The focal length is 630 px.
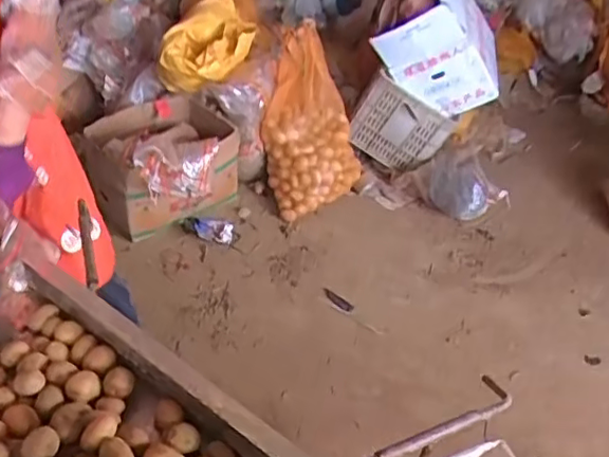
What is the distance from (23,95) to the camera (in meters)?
0.98

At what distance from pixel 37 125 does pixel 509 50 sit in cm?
87.2

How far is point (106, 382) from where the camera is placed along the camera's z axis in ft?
2.20

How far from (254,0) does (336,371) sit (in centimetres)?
123.8

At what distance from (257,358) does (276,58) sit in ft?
2.54

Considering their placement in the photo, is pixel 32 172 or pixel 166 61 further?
pixel 166 61

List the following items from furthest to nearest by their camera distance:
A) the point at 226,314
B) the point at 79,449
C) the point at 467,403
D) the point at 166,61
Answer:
the point at 166,61 → the point at 226,314 → the point at 467,403 → the point at 79,449

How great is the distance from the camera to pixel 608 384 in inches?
54.05

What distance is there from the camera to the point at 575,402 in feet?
4.46

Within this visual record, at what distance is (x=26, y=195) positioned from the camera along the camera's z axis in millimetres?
1058

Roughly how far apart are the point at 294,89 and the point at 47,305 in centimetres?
101.6

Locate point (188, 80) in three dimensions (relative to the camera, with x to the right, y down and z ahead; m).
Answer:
(-0.317, -0.403, 1.726)

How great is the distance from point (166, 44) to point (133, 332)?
4.166 feet

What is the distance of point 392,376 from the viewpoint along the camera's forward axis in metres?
1.42

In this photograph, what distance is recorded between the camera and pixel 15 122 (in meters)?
1.00

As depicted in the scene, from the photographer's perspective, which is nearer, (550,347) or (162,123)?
(550,347)

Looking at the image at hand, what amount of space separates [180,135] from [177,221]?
24.4 centimetres

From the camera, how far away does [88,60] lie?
6.422ft

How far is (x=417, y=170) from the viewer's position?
5.077 feet

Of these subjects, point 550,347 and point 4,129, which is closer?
point 4,129

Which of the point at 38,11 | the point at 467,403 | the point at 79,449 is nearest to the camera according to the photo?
the point at 79,449

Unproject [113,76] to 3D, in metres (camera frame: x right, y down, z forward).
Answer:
(-0.584, -0.464, 1.931)

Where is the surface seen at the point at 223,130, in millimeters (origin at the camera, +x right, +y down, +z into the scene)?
(-215, -260, 1680)
